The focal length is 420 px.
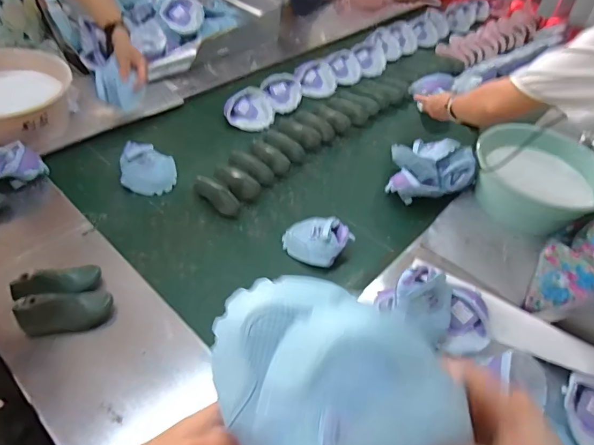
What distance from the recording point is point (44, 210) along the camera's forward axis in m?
0.902

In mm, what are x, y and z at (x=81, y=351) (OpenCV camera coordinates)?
(-355, 213, 687)

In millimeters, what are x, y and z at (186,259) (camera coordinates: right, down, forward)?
(-229, 78, 868)

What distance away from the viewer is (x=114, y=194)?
0.984 m

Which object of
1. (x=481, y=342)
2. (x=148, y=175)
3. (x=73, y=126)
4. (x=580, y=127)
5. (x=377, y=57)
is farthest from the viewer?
(x=377, y=57)

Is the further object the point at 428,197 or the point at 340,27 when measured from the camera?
the point at 340,27

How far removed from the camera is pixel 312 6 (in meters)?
1.811

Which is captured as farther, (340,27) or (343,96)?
(340,27)

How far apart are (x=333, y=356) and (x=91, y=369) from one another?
1.888 feet

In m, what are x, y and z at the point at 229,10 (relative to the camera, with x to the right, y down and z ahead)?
(-0.232, -0.728, 1.444)

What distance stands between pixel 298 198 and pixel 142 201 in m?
0.368

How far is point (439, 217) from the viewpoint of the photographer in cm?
98.0

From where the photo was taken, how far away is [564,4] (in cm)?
184.0

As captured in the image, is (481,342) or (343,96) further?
(343,96)

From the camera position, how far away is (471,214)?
3.267 ft

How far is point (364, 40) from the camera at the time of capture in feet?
5.157

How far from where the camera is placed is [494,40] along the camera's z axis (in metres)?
1.681

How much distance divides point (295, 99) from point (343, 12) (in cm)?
84.9

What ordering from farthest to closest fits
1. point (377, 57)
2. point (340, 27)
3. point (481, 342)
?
point (340, 27), point (377, 57), point (481, 342)

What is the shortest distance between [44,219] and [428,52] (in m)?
1.434

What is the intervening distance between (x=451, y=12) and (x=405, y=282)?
1.650 meters

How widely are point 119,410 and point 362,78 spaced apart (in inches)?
48.23

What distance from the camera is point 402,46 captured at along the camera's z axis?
5.328ft
